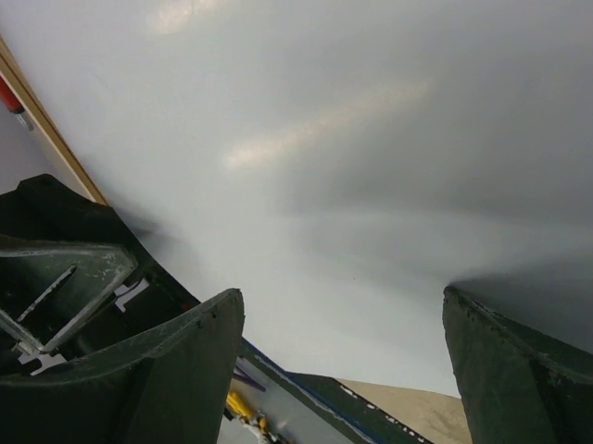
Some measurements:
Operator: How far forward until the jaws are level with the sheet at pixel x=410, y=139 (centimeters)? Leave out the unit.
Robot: 1.6
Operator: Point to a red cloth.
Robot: no red cloth in this image
